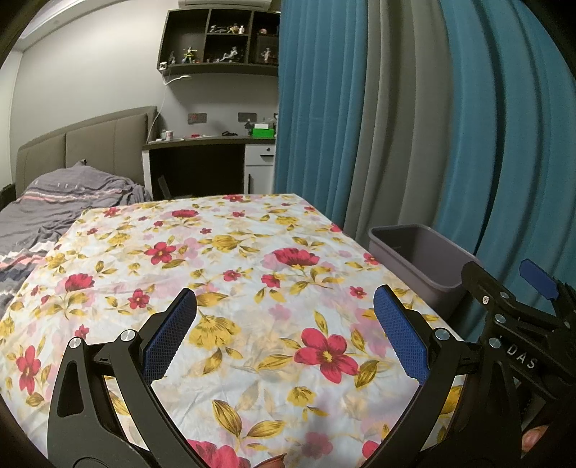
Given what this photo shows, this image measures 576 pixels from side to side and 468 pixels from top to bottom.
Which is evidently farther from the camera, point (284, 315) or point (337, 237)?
point (337, 237)

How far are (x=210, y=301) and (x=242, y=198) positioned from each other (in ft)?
1.54

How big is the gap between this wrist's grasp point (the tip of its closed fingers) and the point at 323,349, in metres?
0.16

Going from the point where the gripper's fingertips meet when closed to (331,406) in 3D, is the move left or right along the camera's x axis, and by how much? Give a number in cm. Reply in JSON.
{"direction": "right", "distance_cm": 4.6}

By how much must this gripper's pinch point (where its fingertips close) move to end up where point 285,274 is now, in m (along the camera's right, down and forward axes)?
(0.000, 0.041, 0.235)

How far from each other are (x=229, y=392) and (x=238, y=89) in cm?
208.9

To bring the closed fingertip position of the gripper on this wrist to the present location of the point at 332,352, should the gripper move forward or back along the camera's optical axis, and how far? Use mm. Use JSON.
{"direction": "forward", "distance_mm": 97}

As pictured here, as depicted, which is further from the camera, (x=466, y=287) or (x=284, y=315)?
(x=284, y=315)

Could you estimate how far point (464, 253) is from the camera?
15.50 inches

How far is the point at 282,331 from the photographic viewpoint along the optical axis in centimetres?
25.5

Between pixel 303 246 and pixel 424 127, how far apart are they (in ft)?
1.46

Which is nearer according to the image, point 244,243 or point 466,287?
point 466,287

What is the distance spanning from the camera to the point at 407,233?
512 mm

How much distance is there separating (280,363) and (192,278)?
19.9 centimetres

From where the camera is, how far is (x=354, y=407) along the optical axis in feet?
0.52

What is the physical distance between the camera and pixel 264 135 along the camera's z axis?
65.99 inches

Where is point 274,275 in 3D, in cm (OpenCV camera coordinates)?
(-1.8, 7.8, 35.9)

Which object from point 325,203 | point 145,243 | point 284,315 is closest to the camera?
point 284,315

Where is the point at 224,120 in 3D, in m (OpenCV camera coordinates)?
(-0.550, -0.981, 1.748)

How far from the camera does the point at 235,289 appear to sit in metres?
0.32

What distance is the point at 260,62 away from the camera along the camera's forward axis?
4.700 ft

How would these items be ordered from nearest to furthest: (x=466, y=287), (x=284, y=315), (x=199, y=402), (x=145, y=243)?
(x=466, y=287) → (x=199, y=402) → (x=284, y=315) → (x=145, y=243)

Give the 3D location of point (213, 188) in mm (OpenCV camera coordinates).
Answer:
(-557, -315, 1619)

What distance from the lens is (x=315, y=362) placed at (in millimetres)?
214

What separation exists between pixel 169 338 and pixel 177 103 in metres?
2.04

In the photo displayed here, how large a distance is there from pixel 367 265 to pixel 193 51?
6.568ft

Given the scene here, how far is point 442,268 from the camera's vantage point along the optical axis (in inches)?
17.91
